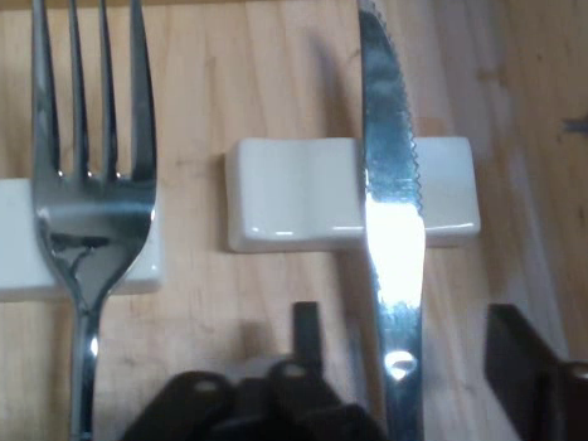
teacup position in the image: Not in this picture.
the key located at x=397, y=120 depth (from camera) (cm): Key not found.
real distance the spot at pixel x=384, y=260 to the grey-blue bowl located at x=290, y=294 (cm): Grey-blue bowl not visible.
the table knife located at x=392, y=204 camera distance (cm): 22
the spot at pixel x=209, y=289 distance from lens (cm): 22
